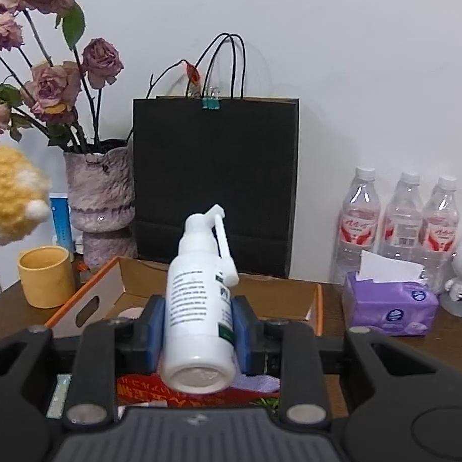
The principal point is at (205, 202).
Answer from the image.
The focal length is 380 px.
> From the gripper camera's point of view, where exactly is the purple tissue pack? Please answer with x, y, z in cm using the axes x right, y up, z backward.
(27.9, -13.1, -47.5)
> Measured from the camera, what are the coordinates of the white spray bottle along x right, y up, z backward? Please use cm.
(0.0, -3.7, -12.0)
